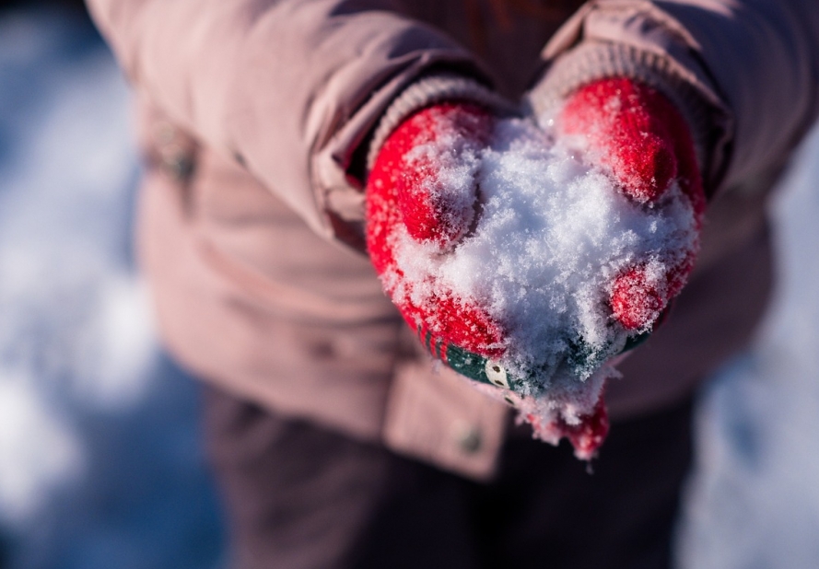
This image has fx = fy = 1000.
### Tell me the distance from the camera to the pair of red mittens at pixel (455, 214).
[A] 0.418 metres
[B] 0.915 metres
A

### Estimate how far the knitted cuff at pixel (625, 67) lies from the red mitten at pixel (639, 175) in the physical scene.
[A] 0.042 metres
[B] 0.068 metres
B

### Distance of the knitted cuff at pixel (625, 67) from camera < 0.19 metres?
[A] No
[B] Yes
A

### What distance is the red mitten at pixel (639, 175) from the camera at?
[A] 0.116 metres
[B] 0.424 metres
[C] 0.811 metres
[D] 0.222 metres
B

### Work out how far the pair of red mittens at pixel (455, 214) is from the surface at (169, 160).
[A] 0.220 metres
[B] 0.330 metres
B

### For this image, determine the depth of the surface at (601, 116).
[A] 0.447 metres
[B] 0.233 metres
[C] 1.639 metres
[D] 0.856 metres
A

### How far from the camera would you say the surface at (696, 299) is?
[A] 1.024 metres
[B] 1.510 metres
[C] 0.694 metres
C

